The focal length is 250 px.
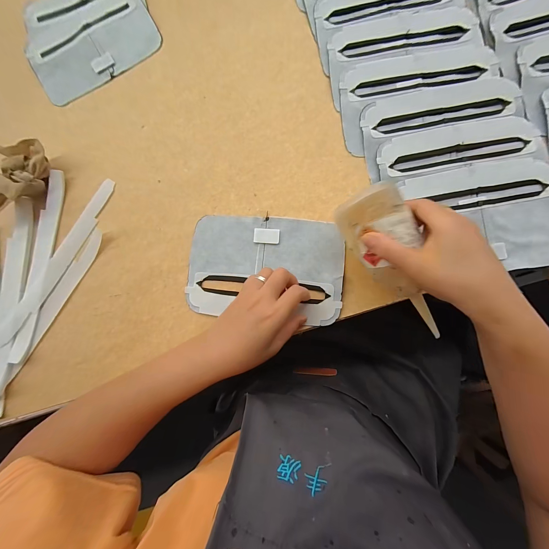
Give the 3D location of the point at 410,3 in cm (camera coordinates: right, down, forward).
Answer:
(18.6, -37.0, 34.3)

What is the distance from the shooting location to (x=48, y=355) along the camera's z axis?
327 mm

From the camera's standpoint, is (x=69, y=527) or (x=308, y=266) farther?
(x=308, y=266)

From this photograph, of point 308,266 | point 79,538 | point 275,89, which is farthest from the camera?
point 275,89

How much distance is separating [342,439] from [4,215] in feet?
1.661

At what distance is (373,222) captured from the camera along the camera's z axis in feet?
0.774

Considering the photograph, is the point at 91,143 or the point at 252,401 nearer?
the point at 252,401

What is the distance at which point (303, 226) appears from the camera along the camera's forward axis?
32.2 cm

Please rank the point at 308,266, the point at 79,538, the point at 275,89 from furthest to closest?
the point at 275,89, the point at 308,266, the point at 79,538

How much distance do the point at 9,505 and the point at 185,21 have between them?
1.904ft

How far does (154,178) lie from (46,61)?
256mm

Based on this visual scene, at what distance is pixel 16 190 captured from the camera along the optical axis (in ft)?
1.050

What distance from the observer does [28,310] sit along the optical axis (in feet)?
1.073

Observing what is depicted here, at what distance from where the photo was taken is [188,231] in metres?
0.334

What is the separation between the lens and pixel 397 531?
0.536ft

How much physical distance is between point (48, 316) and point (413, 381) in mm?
577

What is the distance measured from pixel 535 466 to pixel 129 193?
1.710ft

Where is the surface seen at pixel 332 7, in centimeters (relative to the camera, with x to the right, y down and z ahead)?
(8.1, -37.3, 35.0)

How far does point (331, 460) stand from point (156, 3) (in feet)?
2.043

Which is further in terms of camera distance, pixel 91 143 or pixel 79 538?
pixel 91 143

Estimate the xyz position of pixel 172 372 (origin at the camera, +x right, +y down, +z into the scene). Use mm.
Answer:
(-103, 98, 251)

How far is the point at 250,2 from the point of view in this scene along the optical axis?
0.367 metres

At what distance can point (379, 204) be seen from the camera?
0.763 ft
